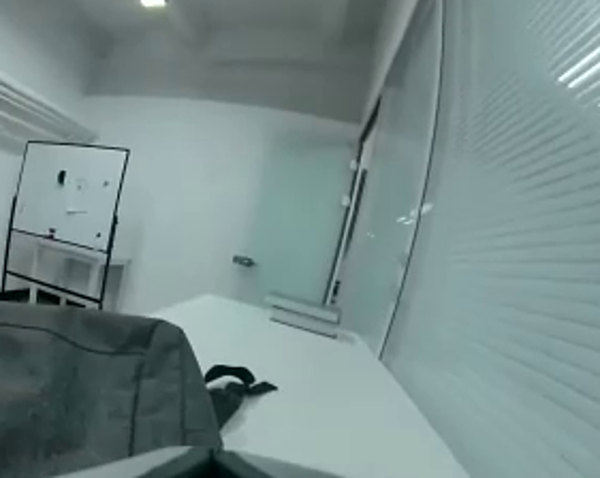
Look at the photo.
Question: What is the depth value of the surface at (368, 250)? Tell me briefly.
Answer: The surface at (368, 250) lies at roughly 155.1 centimetres from the camera.

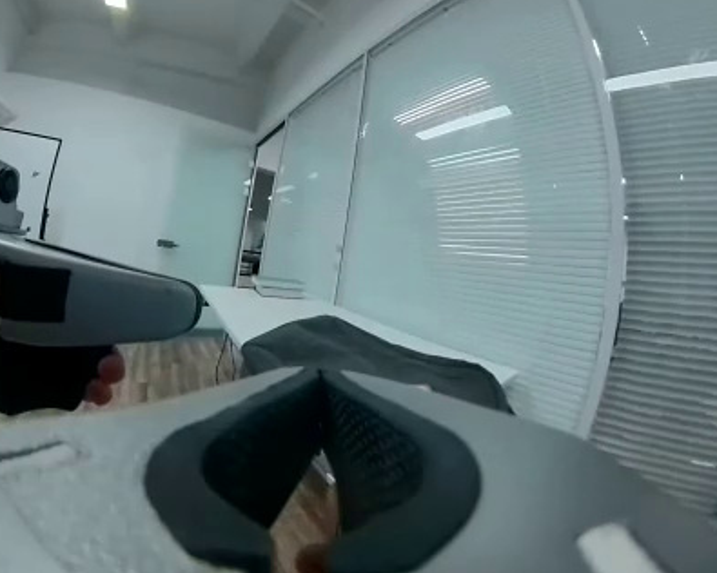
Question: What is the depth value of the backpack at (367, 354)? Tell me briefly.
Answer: The backpack at (367, 354) lies at roughly 59.7 centimetres from the camera.

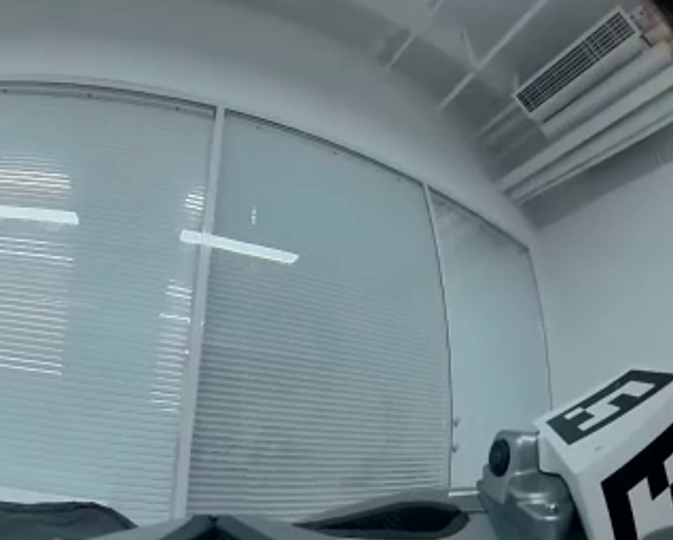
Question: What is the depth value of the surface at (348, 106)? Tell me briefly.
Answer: The surface at (348, 106) lies at roughly 186.2 centimetres from the camera.

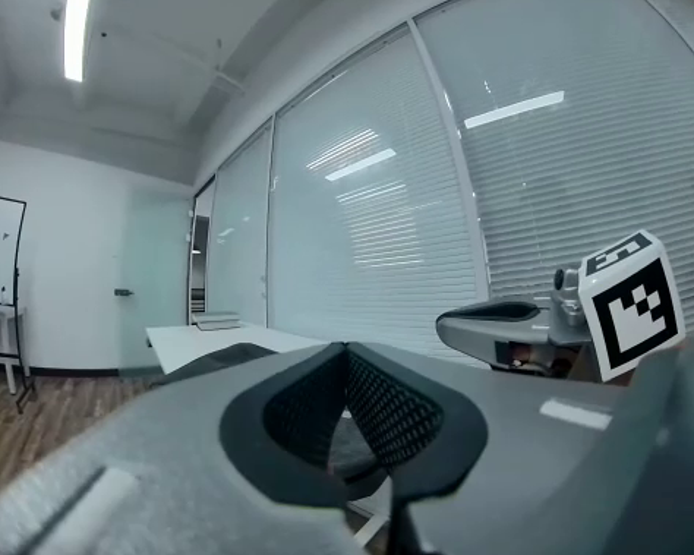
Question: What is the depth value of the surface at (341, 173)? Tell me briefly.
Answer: The surface at (341, 173) lies at roughly 94.0 centimetres from the camera.

